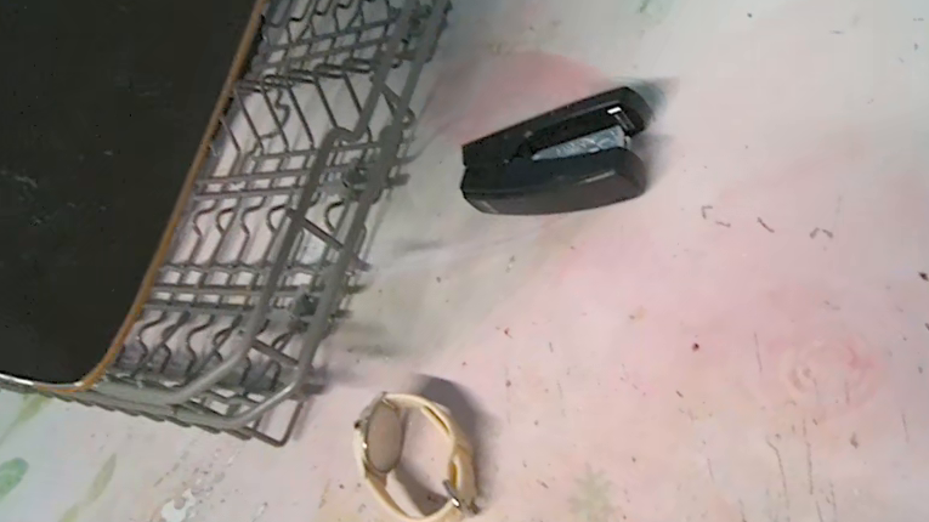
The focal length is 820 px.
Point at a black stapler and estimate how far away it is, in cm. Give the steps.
Position in the image: (560, 162)
Endpoints: (465, 198), (630, 140)
Apparent size = sqrt((630 - 465)**2 + (198 - 140)**2) = 175 px
Real size ~ 9.2 cm
Depth = focal length * real size / apparent size = 820 * 9.2 / 175 = 43.1 cm
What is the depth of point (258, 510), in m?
0.437
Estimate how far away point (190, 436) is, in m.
0.494
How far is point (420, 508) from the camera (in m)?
0.384
